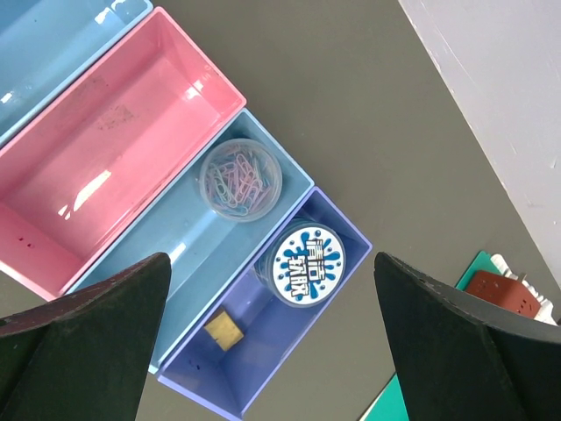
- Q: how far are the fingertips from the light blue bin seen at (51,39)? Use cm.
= 23.0
